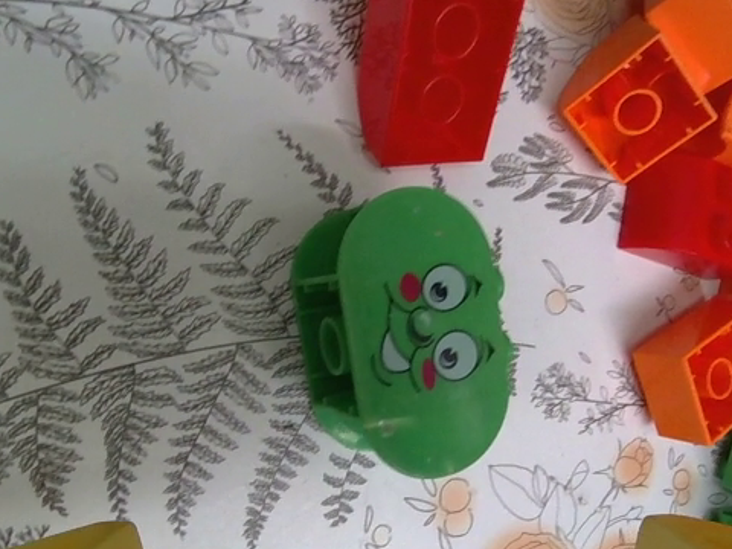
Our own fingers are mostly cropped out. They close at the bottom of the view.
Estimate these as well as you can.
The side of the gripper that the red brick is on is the right.
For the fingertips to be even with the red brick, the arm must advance 0.084 metres.
